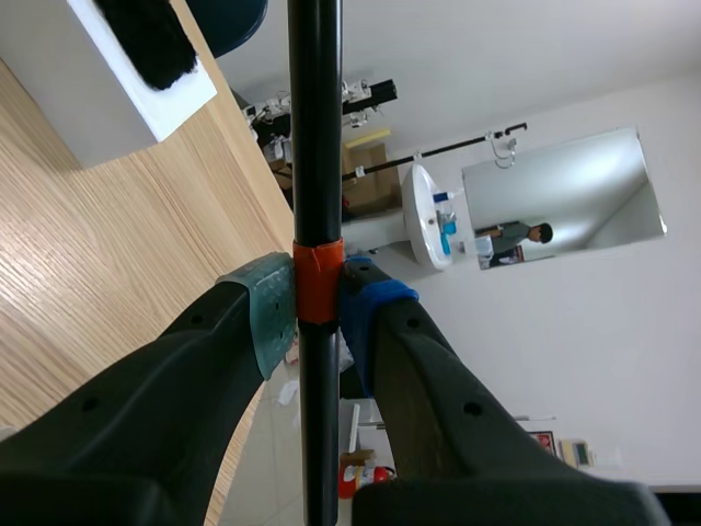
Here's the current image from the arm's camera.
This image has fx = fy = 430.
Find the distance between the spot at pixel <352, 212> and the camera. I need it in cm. Estimated at 257.0 cm.
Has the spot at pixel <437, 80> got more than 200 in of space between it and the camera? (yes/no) no
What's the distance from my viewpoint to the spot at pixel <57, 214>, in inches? The depth is 12.1 in.
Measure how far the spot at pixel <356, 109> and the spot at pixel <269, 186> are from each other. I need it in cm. Estimated: 134.7 cm.
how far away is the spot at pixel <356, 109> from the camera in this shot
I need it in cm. Roughly 184.9 cm from the viewpoint.
